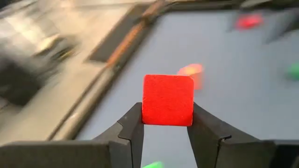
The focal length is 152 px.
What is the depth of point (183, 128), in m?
0.32
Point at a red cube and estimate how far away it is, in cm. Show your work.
Pixel: (167, 99)
Endpoints: (142, 99), (193, 101)
Size in pixels = √((193 − 142)² + (101 − 99)²) = 51 px
Actual size ≈ 2.9 cm
Depth = focal length × actual size / size in pixels = 152 × 2.9 / 51 = 8.6 cm
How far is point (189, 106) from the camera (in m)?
0.09
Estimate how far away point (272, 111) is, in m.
0.29
